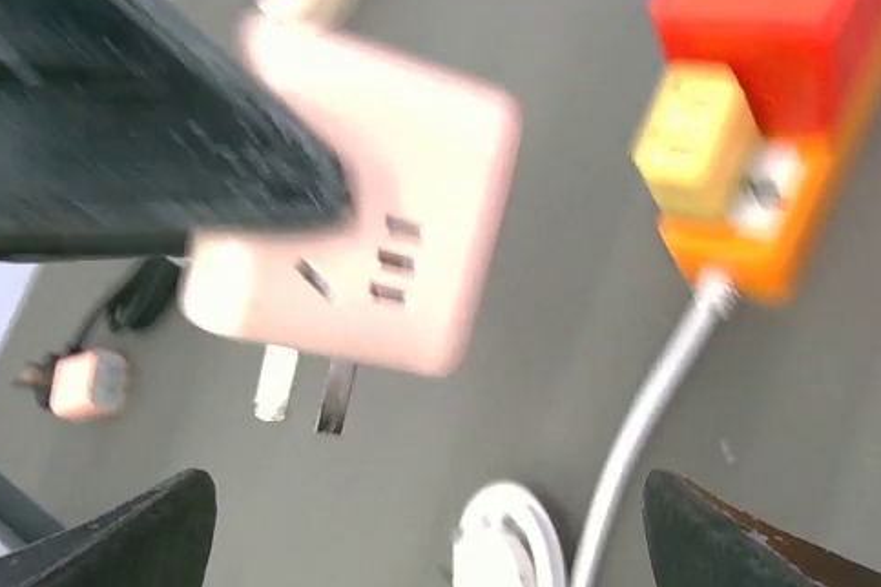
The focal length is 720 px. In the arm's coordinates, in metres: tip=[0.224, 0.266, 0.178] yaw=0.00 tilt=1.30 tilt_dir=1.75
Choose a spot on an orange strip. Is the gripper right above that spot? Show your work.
Orange strip: at (812, 221)
Spot straight below the gripper: (653, 574)
Offset right in the image ≈ 0.080 m
Offset up in the image ≈ 0.126 m
Image right, in the arm's axes = (cos(yaw), sin(yaw)) = (cos(0.00), sin(0.00)) = (1.000, 0.000)
Image up, in the arm's axes = (-sin(yaw), cos(yaw)) = (0.000, 1.000)
Move = offset right · image right + offset up · image up = 0.080 · (1.000, 0.000) + 0.126 · (0.000, 1.000) = (0.080, 0.126) m
New position = tip + move = (0.224, 0.266) + (0.080, 0.126) = (0.304, 0.392) m
Length of the move = √(0.080² + 0.126²) = 0.149 m
Lined up (within 0.02 m)? 0.149 ≥ 0.02, so no
